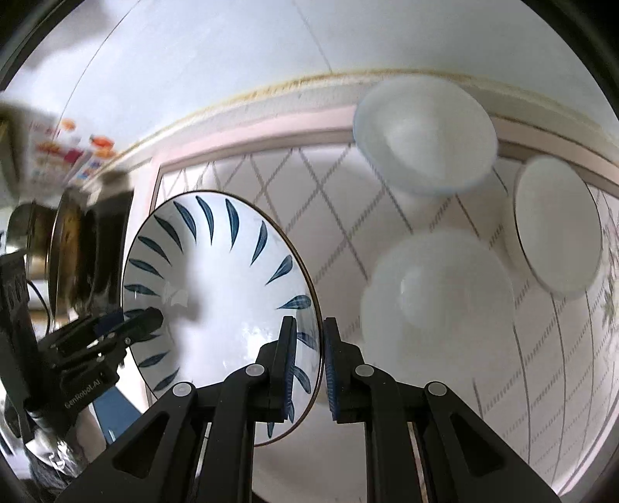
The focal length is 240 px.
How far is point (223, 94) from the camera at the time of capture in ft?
0.74

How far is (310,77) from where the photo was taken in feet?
0.65

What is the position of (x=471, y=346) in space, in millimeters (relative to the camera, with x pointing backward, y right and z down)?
(-175, 149, 77)

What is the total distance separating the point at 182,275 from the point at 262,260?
7.8 centimetres

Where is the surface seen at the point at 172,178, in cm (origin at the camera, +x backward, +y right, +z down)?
(-33.4, -22.9, -14.2)

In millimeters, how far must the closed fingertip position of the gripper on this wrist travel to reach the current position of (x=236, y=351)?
62

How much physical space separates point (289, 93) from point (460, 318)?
28.5 cm

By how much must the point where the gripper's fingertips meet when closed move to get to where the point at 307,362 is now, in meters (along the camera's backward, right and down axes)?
(-0.004, -0.003, 0.022)

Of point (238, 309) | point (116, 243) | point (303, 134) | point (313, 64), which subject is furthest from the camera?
point (116, 243)

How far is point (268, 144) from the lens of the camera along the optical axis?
265mm

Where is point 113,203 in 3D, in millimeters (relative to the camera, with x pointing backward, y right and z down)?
(-427, -478, -147)

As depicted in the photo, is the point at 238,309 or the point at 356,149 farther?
the point at 356,149

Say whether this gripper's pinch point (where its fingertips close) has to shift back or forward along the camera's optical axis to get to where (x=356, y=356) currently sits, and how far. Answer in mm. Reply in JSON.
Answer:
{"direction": "back", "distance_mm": 46}

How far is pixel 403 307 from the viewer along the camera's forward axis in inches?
7.98

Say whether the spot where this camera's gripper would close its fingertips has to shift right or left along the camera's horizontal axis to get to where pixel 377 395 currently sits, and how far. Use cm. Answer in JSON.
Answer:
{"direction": "right", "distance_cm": 1.9}

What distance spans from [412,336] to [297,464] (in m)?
0.22

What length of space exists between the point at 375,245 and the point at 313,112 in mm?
172

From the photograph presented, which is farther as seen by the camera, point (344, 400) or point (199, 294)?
point (199, 294)

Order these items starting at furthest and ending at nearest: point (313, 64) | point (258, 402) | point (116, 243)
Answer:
1. point (116, 243)
2. point (313, 64)
3. point (258, 402)

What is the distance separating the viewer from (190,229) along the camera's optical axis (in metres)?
0.16

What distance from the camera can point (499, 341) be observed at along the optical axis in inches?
6.46

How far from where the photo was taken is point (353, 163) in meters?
0.23

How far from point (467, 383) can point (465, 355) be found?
31mm

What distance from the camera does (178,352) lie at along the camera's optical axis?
170 mm

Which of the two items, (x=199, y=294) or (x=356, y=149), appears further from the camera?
(x=356, y=149)

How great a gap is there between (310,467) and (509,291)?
0.957 ft

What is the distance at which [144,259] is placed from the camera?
168mm
